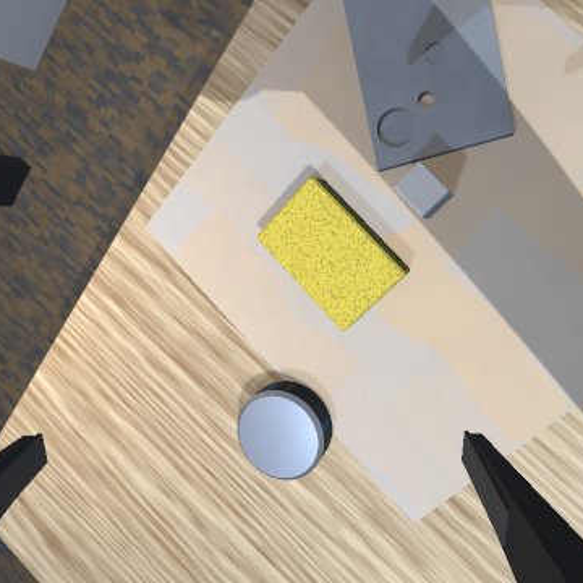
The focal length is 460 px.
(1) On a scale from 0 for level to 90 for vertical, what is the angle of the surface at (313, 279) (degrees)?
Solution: 0°
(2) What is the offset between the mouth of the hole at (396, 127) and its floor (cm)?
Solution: 1.0 cm
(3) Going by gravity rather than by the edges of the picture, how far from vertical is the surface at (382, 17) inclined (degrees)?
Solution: 90°
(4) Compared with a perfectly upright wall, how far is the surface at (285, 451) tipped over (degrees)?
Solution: 90°
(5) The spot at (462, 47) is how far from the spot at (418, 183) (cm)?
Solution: 11.7 cm
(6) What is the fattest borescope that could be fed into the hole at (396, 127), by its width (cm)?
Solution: 3.1 cm
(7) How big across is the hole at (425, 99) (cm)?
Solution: 1.3 cm
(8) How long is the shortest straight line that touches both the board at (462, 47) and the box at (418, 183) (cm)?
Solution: 0.9 cm
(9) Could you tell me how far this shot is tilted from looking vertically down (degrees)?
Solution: 23°
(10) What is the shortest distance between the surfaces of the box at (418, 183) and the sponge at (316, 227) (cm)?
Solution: 4.0 cm
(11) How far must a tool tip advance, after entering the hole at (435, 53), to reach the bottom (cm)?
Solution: 0.4 cm
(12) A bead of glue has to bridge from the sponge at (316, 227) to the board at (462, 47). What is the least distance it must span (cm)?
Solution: 3.8 cm
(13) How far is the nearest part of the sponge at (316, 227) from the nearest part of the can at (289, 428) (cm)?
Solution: 7.4 cm
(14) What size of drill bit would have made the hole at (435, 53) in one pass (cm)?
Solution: 1.5 cm
